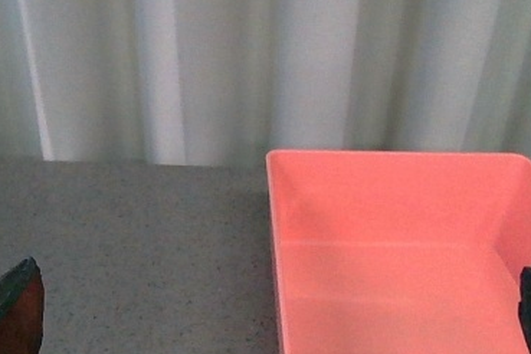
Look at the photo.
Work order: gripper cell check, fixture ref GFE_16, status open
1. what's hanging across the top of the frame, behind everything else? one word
Curtain
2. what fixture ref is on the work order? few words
Fixture ref GFE_16
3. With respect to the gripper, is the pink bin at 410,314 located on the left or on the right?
right
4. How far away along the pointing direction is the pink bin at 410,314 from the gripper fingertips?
~28 centimeters
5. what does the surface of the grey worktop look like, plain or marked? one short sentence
It's grey with fine dark speckles.
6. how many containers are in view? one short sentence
There is one container in view.
